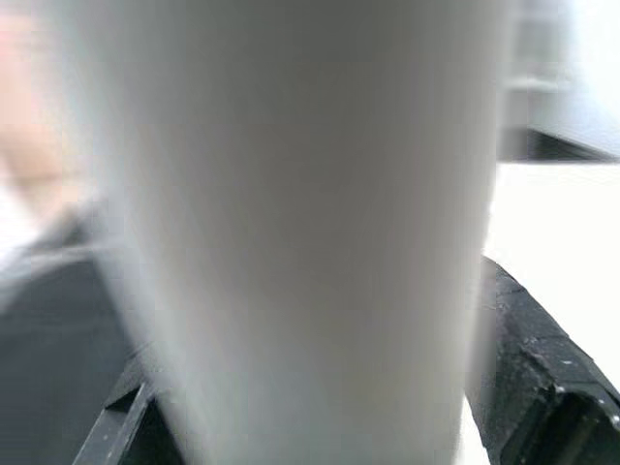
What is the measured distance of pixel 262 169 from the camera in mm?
42

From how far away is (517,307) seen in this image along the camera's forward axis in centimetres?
6.5

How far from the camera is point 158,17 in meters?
0.039

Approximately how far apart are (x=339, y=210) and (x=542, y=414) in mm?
44

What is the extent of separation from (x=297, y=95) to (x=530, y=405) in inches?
2.18

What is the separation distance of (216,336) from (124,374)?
0.023 metres

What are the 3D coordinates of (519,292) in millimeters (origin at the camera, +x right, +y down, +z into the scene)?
(36, 11, 69)

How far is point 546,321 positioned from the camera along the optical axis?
6.4 centimetres

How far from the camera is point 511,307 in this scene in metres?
0.065

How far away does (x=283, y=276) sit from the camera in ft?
0.153

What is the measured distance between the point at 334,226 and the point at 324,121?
0.011 m

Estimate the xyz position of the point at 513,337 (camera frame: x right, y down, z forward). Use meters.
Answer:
(0.031, 0.016, 0.060)

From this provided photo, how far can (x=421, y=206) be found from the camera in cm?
4.4

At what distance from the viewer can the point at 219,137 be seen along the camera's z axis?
41mm

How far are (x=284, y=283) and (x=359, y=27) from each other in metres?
0.029

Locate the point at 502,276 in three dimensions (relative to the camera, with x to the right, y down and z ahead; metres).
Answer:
(0.034, 0.009, 0.071)

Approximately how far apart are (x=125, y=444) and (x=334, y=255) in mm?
43

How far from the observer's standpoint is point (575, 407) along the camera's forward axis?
0.178ft
